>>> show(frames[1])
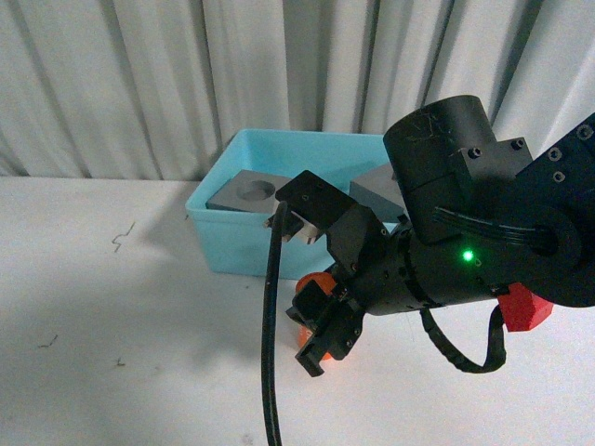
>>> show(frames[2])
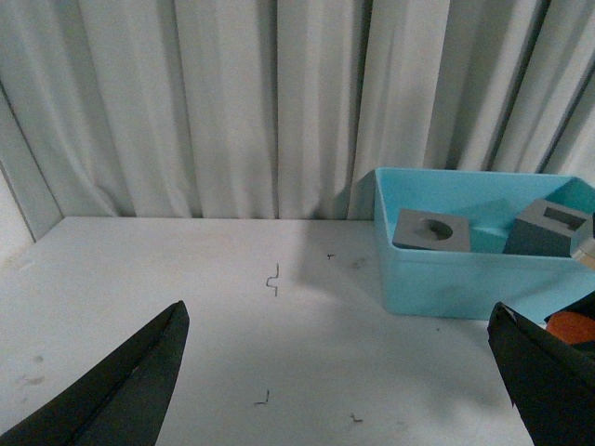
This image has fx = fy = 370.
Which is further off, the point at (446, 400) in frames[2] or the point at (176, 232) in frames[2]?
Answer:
The point at (176, 232) in frames[2] is further.
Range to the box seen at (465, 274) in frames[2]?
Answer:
It's roughly 16.1 inches from the lens.
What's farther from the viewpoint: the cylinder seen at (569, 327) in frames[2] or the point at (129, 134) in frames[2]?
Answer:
My answer is the point at (129, 134) in frames[2].
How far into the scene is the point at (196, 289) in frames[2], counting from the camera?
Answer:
Somewhere near 19.8 inches.
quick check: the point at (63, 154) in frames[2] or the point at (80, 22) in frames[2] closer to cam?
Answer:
That would be the point at (80, 22) in frames[2].
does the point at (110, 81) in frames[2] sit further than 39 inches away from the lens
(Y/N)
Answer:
N
